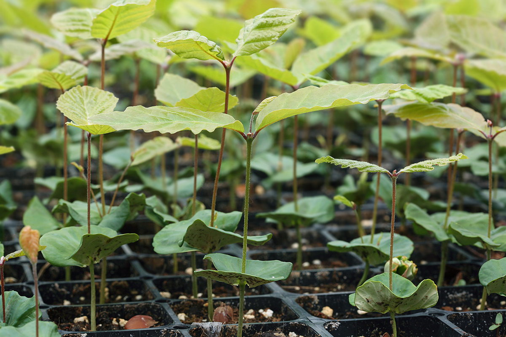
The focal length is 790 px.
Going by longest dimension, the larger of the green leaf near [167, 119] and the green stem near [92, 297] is the green leaf.
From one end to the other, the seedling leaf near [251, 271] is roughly 43 mm.
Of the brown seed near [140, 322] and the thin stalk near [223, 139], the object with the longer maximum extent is the thin stalk.
